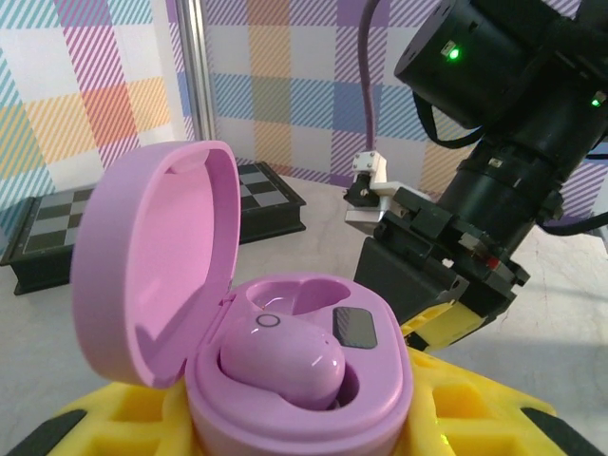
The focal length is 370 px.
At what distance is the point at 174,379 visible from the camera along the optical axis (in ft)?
0.204

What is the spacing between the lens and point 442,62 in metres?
0.199

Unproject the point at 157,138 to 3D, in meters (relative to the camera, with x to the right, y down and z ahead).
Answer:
(-0.277, -0.179, 0.729)

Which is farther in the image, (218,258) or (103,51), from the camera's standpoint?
(103,51)

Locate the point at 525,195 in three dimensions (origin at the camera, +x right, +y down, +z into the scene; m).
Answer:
(0.131, -0.020, 0.213)

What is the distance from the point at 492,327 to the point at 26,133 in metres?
0.633

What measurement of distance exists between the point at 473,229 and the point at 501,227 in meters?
0.031

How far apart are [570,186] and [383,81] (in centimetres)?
34.0

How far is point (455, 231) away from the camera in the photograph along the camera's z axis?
0.206 m

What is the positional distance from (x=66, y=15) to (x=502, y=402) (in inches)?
26.85

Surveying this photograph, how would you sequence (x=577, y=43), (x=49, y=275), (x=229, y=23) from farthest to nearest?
(x=229, y=23) → (x=49, y=275) → (x=577, y=43)

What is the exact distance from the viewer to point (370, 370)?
62 mm

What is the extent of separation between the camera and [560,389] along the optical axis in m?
0.305

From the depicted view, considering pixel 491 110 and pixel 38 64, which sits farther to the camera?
pixel 38 64

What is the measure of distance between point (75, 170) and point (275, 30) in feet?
1.380

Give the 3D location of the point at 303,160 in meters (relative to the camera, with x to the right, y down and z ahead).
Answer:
(0.010, -0.143, 0.770)

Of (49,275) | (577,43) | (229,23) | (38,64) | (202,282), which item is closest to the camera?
(202,282)

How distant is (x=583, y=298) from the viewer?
402mm

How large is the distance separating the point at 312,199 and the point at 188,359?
56.2 cm

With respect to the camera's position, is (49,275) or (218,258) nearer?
(218,258)

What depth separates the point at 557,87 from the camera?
209 millimetres

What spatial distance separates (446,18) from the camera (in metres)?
0.190

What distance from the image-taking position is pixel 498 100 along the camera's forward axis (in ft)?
0.671
